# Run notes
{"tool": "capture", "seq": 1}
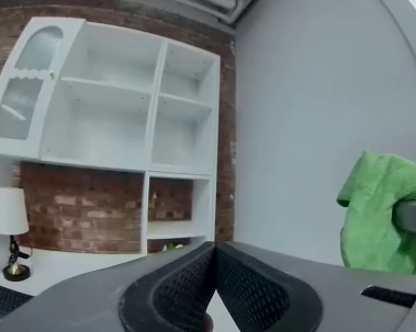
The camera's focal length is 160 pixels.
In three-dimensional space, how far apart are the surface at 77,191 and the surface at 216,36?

152.8 centimeters or so.

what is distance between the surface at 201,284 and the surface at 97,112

My estimate is 94.8 centimeters.

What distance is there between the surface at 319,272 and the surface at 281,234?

Somewhere around 82.9 centimeters.

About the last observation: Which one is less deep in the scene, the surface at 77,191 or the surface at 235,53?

Closer: the surface at 77,191

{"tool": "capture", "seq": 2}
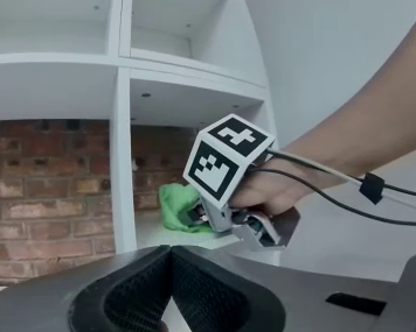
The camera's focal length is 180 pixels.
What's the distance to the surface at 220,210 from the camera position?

Looks like 20.6 centimeters.

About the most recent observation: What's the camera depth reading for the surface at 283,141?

Somewhere near 37.0 centimeters.

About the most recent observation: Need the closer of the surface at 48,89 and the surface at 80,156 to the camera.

The nearer one is the surface at 48,89.

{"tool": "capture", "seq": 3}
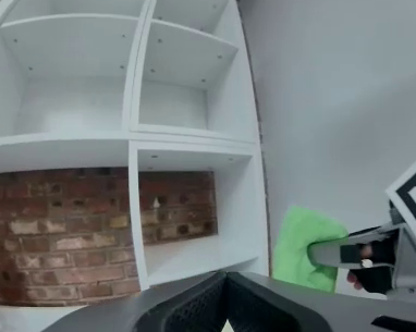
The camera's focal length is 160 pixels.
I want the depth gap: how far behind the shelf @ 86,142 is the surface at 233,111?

About 21.2 centimeters.

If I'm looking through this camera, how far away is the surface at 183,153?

It's about 34.8 centimeters away.

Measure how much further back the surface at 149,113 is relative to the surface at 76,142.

The surface at 149,113 is 29.8 centimeters farther back.

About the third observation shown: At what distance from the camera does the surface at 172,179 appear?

Estimated at 61.2 centimeters.

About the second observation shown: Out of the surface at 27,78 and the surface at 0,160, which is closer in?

The surface at 27,78 is nearer the lens.

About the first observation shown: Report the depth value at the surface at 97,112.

Its depth is about 75.4 centimeters.

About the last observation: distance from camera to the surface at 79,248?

Estimated at 43.4 centimeters.

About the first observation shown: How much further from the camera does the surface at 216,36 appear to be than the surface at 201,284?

Approximately 111.4 centimeters.

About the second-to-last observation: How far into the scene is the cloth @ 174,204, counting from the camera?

The camera is 31.3 centimeters from the cloth @ 174,204.

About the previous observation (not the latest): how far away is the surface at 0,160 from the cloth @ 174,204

About 48.1 centimeters.

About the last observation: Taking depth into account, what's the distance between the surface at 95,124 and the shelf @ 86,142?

~26.7 centimeters

